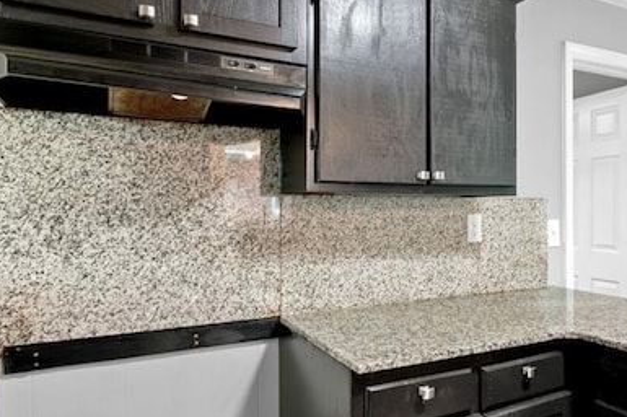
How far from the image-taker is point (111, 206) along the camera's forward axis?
67.2 inches

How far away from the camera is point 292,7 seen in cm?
159

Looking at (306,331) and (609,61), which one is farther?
(609,61)

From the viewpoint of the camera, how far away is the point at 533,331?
1.59 meters

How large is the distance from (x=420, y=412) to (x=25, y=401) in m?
1.14

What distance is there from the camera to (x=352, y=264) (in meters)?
2.00

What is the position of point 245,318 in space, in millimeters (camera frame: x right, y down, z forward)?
(-227, 381, 1863)

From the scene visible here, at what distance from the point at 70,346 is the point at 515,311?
58.0 inches

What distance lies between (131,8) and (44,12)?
19cm

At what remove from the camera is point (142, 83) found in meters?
1.37

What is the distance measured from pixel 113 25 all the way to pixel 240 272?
2.82 ft

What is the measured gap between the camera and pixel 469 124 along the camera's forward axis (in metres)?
1.85

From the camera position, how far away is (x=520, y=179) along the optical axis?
2343 millimetres

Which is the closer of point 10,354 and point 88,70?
point 88,70

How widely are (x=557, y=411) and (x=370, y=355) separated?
2.29ft

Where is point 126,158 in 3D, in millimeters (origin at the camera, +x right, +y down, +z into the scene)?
(-568, -153, 1719)

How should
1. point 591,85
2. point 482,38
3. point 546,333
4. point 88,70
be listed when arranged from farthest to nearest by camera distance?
point 591,85 > point 482,38 > point 546,333 > point 88,70

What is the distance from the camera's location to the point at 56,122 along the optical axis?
1.65m

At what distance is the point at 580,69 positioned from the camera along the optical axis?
2.58 metres

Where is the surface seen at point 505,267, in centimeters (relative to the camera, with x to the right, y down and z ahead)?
(87, 27, 228)

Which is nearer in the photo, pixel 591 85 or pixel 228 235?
pixel 228 235

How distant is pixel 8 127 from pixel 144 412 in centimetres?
94

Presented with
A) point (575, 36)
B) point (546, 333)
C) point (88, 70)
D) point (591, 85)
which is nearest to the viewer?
point (88, 70)
